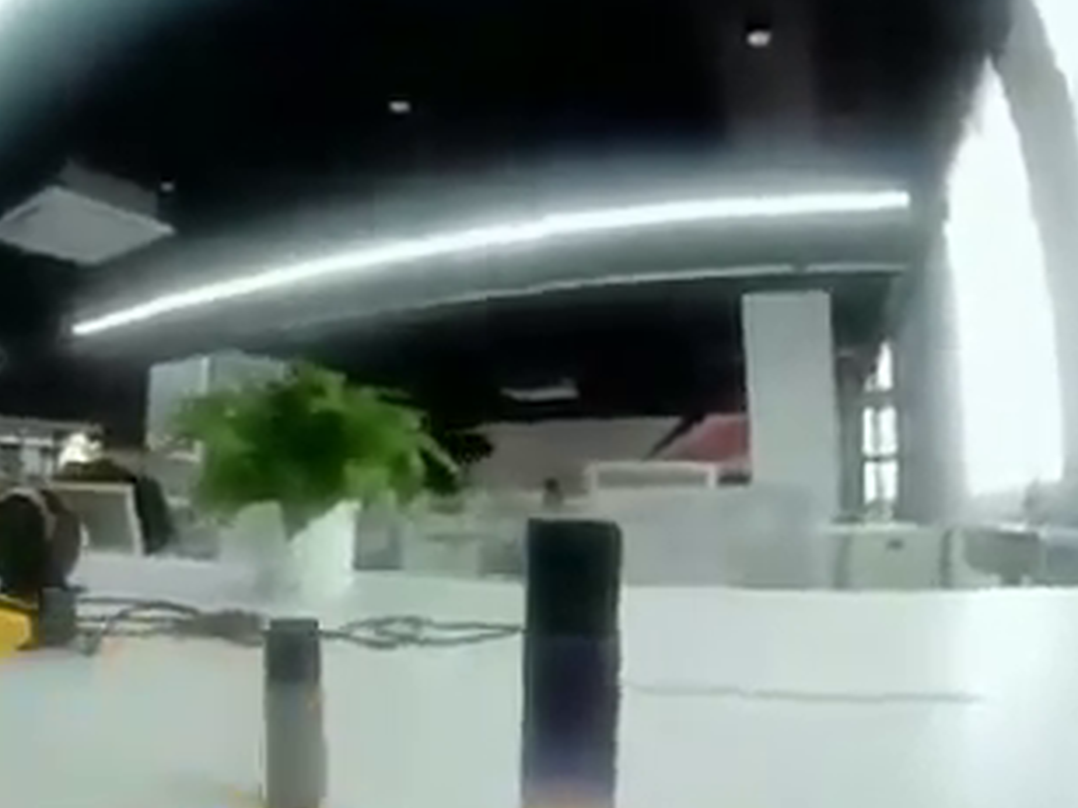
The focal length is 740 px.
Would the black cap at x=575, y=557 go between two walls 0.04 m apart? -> Yes.
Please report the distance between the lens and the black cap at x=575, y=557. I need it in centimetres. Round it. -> 21 cm.
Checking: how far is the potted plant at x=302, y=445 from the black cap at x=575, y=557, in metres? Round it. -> 0.72 m.
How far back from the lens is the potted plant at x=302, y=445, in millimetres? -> 892 mm.
